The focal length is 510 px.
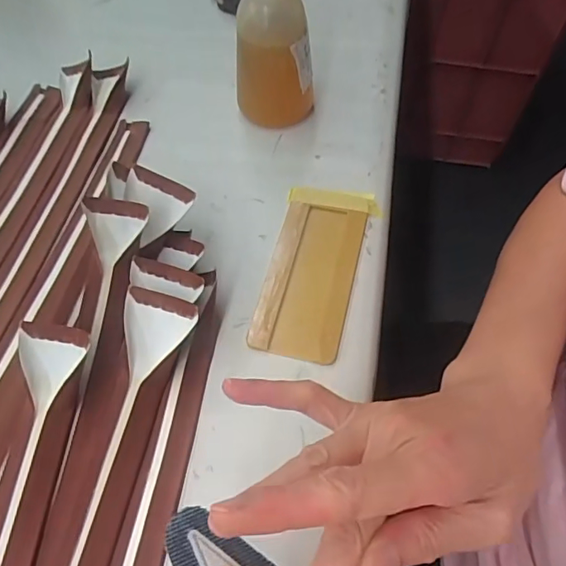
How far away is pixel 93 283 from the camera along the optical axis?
1.064ft

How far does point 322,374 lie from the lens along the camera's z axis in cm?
32.2

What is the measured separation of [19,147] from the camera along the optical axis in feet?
1.428

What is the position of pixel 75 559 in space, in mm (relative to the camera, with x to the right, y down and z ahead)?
(-107, 143, 260)

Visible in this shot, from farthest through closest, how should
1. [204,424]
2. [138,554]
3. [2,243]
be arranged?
[2,243], [204,424], [138,554]

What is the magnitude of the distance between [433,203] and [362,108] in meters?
1.140

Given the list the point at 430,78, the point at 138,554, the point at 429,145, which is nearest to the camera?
the point at 138,554

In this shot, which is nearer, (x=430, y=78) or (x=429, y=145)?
(x=430, y=78)

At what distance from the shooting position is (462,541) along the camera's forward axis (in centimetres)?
20.6

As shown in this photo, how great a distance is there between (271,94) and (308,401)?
10.80 inches

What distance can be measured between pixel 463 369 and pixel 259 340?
125 millimetres

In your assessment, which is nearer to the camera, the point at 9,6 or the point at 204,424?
the point at 204,424

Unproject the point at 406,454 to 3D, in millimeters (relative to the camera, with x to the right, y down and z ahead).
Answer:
(50, 69, 204)

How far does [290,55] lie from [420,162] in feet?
3.634

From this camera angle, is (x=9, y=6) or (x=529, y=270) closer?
(x=529, y=270)

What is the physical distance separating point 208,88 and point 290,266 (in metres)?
0.213

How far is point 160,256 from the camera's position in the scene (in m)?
0.347

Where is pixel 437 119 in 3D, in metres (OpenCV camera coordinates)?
(0.401, -0.425, 1.314)

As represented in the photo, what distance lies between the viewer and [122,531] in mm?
270

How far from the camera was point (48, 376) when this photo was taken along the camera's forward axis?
0.964ft

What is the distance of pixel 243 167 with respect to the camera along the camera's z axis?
0.417m

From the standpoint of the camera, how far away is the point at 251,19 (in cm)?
37.1

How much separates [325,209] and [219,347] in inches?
5.34
